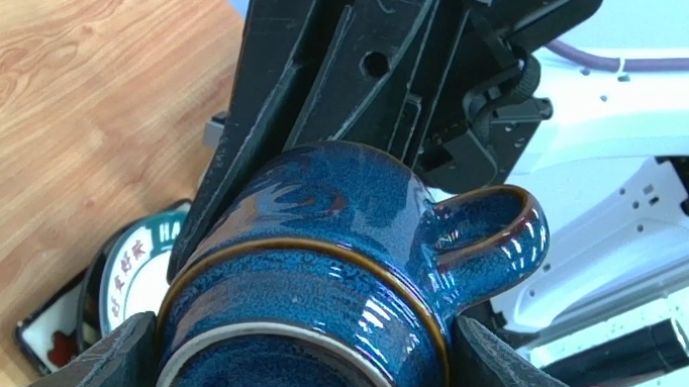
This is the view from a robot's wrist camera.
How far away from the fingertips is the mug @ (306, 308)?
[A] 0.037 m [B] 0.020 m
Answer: [A]
